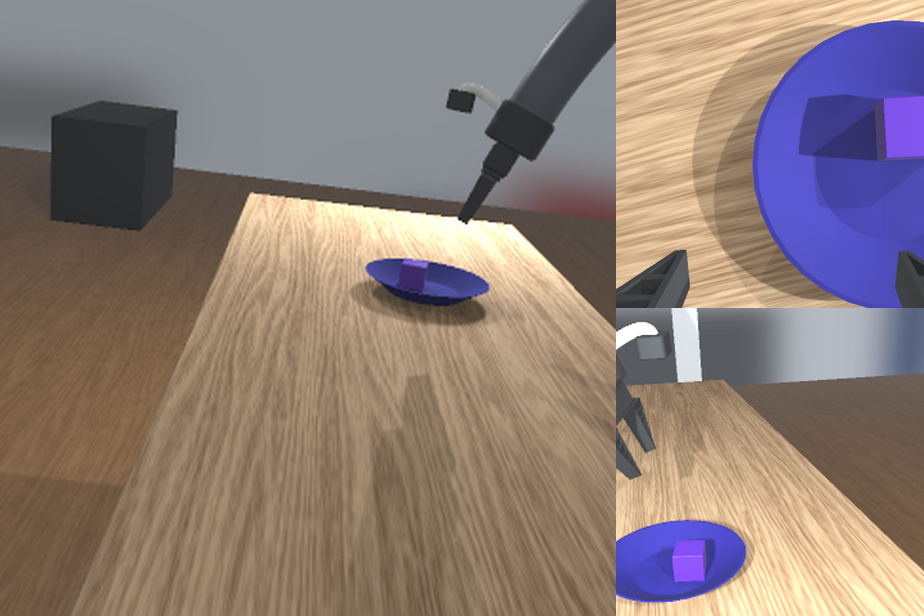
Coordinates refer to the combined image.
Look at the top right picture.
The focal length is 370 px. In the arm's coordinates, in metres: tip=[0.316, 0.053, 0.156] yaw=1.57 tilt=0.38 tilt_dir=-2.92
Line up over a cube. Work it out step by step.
Cube: pixel (911, 128)
Going straight down, the gripper lands at: (808, 224)
Gap right in the image ≈ 0.056 m
Gap up in the image ≈ 0.056 m
Image right, in the arm's axes = (cos(yaw), sin(yaw)) = (cos(1.57), sin(1.57)) = (0.001, 1.000)
Image up, in the arm's axes = (-sin(yaw), cos(yaw)) = (-1.000, 0.001)
Move = gap right × image right + gap up × image up = 0.056 × (0.001, 1.000) + 0.056 × (-1.000, 0.001) = (-0.056, 0.056) m
New position = tip + move = (0.316, 0.053) + (-0.056, 0.056) = (0.260, 0.109) m
Length of the move = √((-0.056)² + 0.056²) = 0.079 m
Lined up before moving (within 0.02 m)? 0.079 ≥ 0.02, so no
